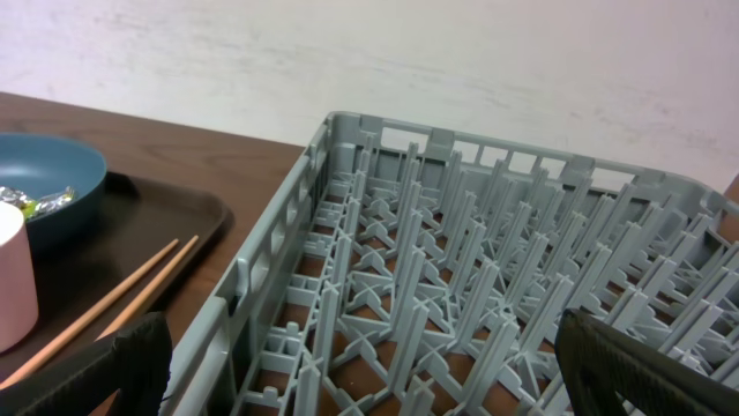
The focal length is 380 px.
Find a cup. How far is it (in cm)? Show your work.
Location: (21, 305)
Endpoints: (19, 209), (19, 340)
Size in the image = 340 - 209 = 131 px
Real size ~ 8.9 cm
Depth = focal length * real size / size in the image = 380 * 8.9 / 131 = 25.8 cm
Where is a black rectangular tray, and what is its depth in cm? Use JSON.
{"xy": [155, 213], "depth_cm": 39.8}
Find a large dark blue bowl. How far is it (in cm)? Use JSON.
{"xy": [50, 163], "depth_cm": 39.5}
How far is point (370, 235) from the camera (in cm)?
41.0
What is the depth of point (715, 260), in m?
0.43
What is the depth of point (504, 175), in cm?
51.1
